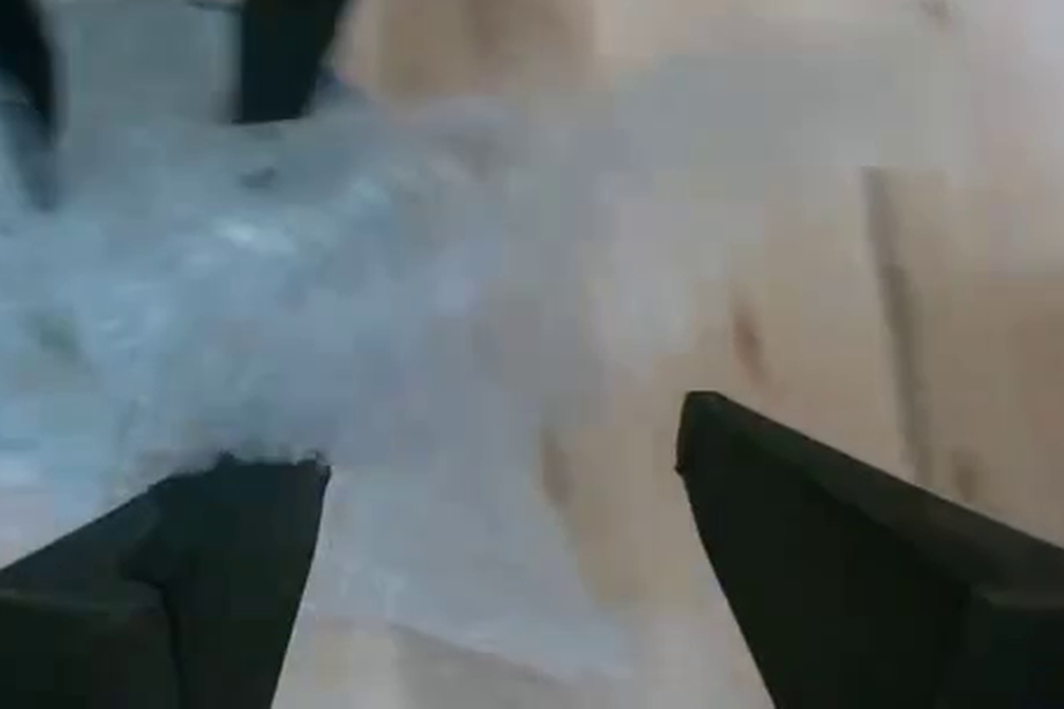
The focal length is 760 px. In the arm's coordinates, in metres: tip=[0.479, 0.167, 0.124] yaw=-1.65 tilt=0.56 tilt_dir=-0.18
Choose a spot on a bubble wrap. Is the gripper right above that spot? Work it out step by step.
Bubble wrap: pixel (419, 263)
Going straight down, the gripper lands at: (439, 432)
Error right in the picture ~ -0.007 m
Error up in the picture ~ 0.053 m
Picture right, in the arm's axes = (cos(yaw), sin(yaw)) = (cos(-1.65), sin(-1.65)) = (-0.079, -0.997)
Picture up, in the arm's axes = (-sin(yaw), cos(yaw)) = (0.997, -0.079)
Move = error right * picture right + error up * picture up = -0.007 * (-0.079, -0.997) + 0.053 * (0.997, -0.079) = (0.053, 0.003) m
Goal = tip + move = (0.479, 0.167) + (0.053, 0.003) = (0.532, 0.170) m
Distance to move = sqrt(0.053**2 + 0.003**2) = 0.053 m
Lined up (within 0.02 m)? 0.053 >= 0.02, so no
